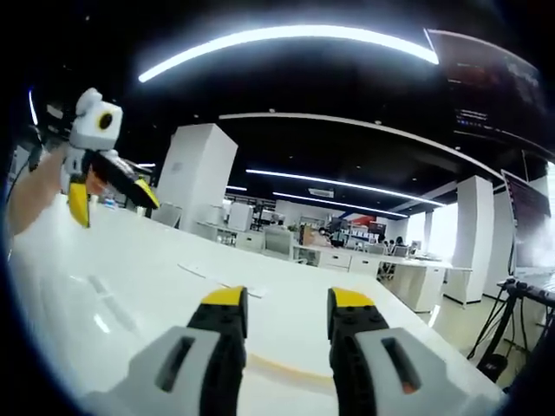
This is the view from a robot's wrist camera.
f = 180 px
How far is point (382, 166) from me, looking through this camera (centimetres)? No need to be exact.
Approximately 362 centimeters.
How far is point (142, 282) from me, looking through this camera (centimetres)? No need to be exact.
Approximately 29 centimeters.
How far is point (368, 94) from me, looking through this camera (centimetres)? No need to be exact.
Approximately 197 centimeters.
